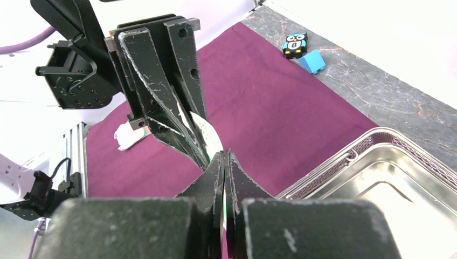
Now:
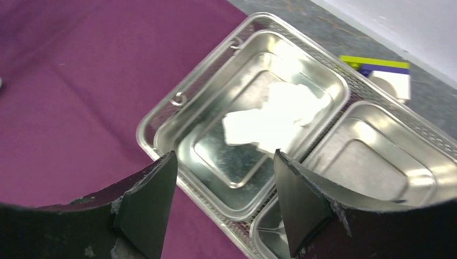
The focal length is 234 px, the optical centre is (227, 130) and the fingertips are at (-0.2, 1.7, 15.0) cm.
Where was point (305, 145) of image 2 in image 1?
out of view
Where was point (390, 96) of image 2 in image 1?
out of view
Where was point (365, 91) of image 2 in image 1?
out of view
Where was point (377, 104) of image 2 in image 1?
out of view
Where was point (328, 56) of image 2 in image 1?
out of view
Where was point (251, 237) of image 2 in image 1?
out of view
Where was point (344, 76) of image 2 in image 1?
out of view
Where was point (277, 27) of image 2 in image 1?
[401, 143]
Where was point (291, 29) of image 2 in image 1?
[419, 149]
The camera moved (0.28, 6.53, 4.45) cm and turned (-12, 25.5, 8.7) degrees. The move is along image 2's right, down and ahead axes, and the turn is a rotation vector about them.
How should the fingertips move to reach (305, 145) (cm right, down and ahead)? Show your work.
Same point in image 1: out of view, so can't triangulate
Estimated depth ≈ 28.5 cm
Right of the camera = (x - centre x) · depth / focal length = (305 - 227) · 28.5 / 234 = 9.5 cm
Down from the camera = (y - centre y) · depth / focal length = (145 - 130) · 28.5 / 234 = 1.8 cm
Offset = (right, down, depth) - fingertips = (9.5, 1.8, 28.5) - (-0.2, 1.7, 15.0) = (9.7, 0.1, 13.5) cm
Would the fingertips close on that exact spot? no
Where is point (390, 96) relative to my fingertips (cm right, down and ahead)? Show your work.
Same point in image 1: out of view, so can't triangulate
Estimated depth ≈ 28.0 cm
Right of the camera ≈ 19.8 cm
Down from the camera ≈ -4.1 cm
Offset = (right, down, depth) - fingertips = (19.8, -4.1, 28.0) - (-0.2, 1.7, 15.0) = (20.0, -5.8, 13.0) cm
Would the fingertips close on that exact spot? no
